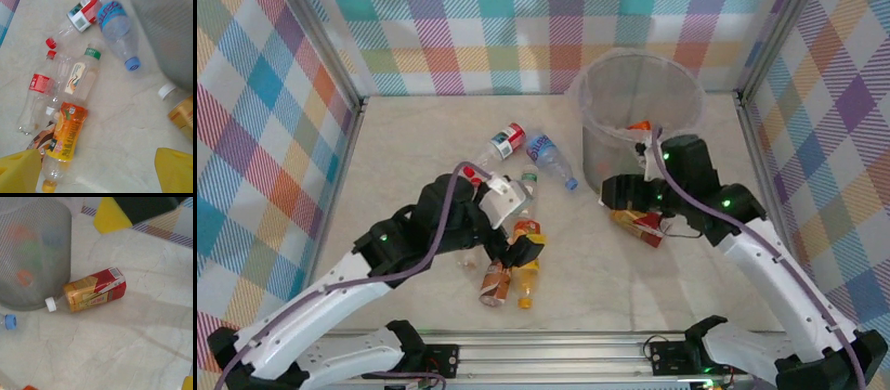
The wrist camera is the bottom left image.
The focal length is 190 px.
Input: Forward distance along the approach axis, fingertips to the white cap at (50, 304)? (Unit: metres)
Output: 0.309 m
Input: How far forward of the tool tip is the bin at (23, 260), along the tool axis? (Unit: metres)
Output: 0.266 m
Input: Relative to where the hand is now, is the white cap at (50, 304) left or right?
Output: left
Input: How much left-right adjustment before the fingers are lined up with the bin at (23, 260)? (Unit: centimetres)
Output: left by 10.3 cm
